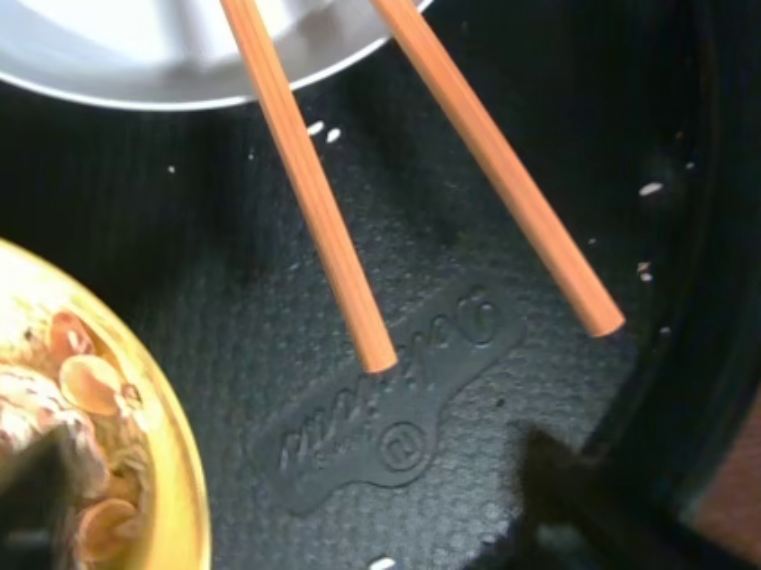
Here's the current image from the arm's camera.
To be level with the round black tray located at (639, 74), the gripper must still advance 0.116 metres.
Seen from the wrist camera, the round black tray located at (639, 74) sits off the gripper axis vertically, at 0.041 metres up.
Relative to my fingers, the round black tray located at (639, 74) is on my right.
